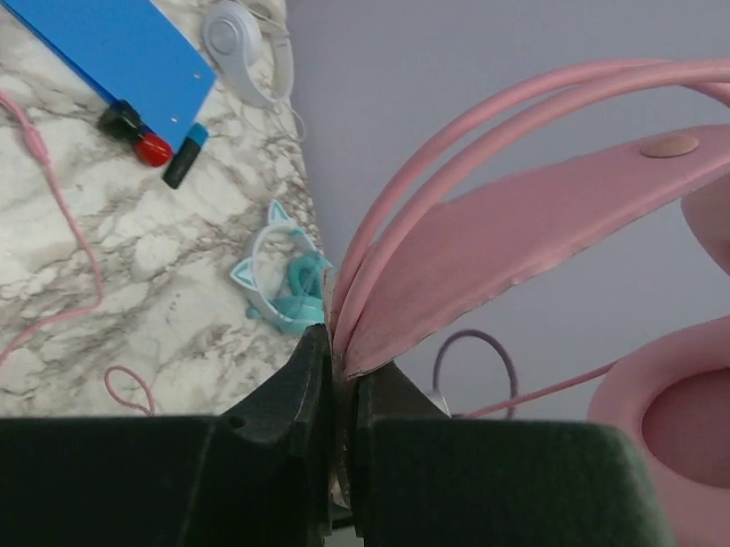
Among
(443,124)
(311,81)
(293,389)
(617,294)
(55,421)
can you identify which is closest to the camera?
(55,421)

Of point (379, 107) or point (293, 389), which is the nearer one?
point (293, 389)

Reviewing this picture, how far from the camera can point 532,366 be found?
2.654 ft

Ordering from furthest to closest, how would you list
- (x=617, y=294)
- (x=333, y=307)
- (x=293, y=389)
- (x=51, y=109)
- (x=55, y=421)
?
1. (x=617, y=294)
2. (x=51, y=109)
3. (x=333, y=307)
4. (x=293, y=389)
5. (x=55, y=421)

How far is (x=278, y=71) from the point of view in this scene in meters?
0.818

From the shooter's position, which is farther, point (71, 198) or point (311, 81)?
point (311, 81)

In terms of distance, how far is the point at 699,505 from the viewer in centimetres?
15.7

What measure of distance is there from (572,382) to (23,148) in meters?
0.828

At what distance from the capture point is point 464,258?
10.6cm

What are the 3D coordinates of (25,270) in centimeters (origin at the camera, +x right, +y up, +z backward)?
(-32.4, 0.8, -41.7)

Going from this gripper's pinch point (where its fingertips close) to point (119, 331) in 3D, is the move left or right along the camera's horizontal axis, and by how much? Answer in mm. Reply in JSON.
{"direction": "left", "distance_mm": 271}

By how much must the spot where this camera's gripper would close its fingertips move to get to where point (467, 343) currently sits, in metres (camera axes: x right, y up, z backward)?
(0.195, -0.105, -0.707)

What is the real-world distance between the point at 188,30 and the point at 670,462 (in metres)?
0.737

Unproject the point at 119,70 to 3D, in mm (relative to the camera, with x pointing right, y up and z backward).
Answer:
(-290, 243, -513)

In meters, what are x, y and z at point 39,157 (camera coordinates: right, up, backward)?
(-0.325, 0.120, -0.436)

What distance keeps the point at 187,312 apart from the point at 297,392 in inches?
21.36

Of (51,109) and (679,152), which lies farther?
(51,109)

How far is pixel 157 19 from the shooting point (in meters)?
0.571

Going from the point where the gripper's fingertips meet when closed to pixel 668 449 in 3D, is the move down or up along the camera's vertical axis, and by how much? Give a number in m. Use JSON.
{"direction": "down", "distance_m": 0.053}

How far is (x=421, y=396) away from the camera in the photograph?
0.086 metres

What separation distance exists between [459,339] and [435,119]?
1.342 feet

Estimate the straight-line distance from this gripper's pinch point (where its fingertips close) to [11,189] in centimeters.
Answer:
43.3

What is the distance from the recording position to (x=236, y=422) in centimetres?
7.0

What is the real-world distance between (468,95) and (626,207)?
2.432 feet

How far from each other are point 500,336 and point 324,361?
2.504ft

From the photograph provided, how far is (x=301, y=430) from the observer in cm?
6.6

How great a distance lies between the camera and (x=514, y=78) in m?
0.728
